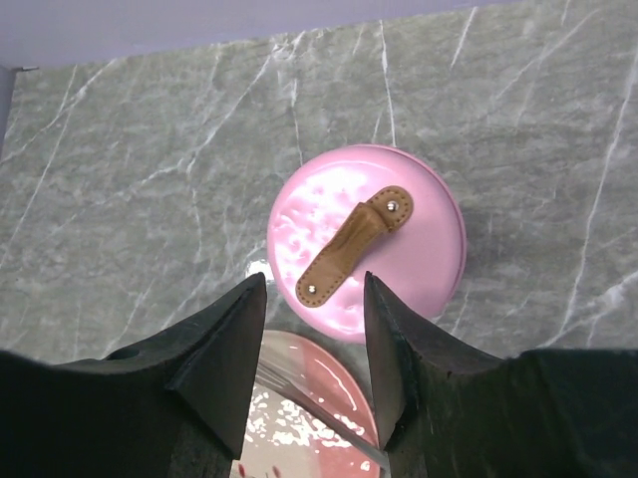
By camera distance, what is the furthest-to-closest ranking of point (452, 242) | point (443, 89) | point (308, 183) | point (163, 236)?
point (163, 236)
point (443, 89)
point (308, 183)
point (452, 242)

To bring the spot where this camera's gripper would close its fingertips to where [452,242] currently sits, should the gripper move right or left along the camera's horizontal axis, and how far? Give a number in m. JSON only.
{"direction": "right", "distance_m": 0.066}

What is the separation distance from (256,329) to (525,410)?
0.357ft

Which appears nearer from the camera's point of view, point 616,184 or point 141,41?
point 616,184

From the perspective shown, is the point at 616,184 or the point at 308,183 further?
the point at 616,184

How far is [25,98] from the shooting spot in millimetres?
552

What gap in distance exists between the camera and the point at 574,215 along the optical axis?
32.5cm

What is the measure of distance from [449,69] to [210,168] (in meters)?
0.270

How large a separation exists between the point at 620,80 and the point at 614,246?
0.470 feet

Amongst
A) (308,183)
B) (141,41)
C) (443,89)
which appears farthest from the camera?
(141,41)

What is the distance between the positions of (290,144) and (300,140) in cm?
1.2

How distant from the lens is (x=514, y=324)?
0.326 metres

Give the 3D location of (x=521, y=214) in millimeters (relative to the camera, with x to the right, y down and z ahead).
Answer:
(169, -19, 337)

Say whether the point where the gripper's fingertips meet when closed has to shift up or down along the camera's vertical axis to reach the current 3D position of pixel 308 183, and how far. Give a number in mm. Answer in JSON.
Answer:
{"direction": "up", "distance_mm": 47}

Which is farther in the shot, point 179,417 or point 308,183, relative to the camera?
point 308,183

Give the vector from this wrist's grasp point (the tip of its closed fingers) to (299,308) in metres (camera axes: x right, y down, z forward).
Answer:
(-0.010, 0.021, 0.070)

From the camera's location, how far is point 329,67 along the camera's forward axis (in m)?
0.414

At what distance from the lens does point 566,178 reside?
13.03 inches

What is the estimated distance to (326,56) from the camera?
41.7 centimetres

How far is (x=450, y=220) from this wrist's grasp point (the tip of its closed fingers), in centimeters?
8.0

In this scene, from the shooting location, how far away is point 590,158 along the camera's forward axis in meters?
0.328

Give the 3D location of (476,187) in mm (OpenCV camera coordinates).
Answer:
(135, -44, 352)

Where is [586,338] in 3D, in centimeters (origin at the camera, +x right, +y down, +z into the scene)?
(20.8, 8.1, 31.0)

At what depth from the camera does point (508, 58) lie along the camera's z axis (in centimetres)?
36.0

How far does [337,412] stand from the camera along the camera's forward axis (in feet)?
1.147

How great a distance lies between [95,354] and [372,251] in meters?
0.406

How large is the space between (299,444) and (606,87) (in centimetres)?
41.5
